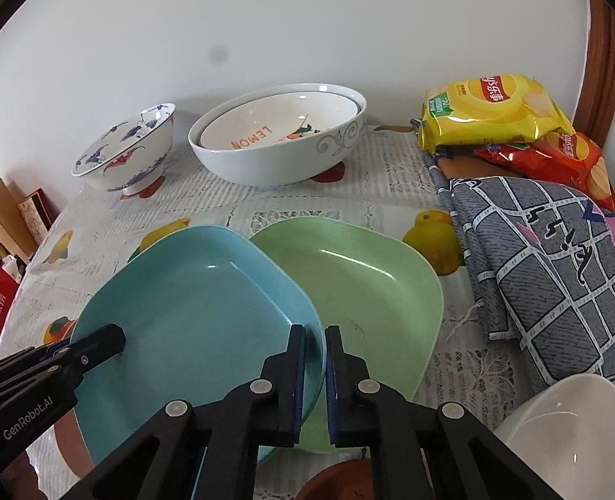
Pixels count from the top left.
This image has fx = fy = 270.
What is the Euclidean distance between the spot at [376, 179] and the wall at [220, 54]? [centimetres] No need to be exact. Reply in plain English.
Measured point to point, the spot at [376, 179] and the wall at [220, 54] are 30 cm apart.
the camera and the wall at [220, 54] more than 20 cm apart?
yes
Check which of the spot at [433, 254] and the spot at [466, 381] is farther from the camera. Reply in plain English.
Between the spot at [433, 254] and the spot at [466, 381], the more distant from the lens is the spot at [433, 254].
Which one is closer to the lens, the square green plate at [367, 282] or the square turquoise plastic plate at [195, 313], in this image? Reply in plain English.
From the camera's viewpoint, the closer of the square green plate at [367, 282] and the square turquoise plastic plate at [195, 313] is the square turquoise plastic plate.
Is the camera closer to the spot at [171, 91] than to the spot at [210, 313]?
no
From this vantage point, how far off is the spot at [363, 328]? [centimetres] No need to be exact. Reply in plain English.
The spot at [363, 328] has a depth from the camera of 17 cm.
